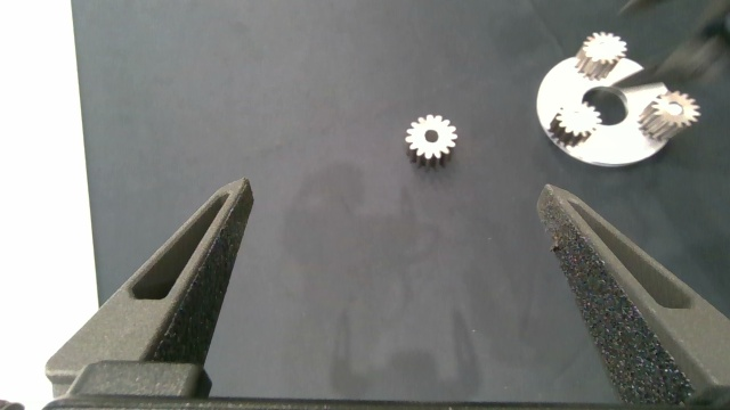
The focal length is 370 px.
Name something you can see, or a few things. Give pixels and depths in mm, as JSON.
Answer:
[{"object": "smaller gear", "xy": [431, 136], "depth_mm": 393}, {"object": "larger gear", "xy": [670, 112], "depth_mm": 366}, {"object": "white disc", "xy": [622, 148], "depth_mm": 386}]

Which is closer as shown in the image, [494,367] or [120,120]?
[494,367]

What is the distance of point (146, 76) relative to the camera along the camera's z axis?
0.464 m

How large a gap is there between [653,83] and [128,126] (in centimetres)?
59.3

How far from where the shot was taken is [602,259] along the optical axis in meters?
0.091

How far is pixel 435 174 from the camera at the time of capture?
394 millimetres

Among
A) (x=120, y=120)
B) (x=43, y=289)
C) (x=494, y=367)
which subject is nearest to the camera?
(x=494, y=367)

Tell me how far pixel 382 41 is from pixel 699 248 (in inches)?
15.81

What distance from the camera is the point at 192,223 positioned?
0.097 meters

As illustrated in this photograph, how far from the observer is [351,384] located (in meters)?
0.331

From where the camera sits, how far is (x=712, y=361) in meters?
0.066

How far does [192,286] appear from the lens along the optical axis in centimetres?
8.0

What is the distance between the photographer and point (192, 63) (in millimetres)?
466

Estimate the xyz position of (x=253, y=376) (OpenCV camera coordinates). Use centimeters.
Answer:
(-10.2, 15.8, 33.8)

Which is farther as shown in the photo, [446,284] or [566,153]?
[566,153]

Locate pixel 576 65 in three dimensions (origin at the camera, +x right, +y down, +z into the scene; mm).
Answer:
(244, -161, 422)

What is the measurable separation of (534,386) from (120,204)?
1.491ft
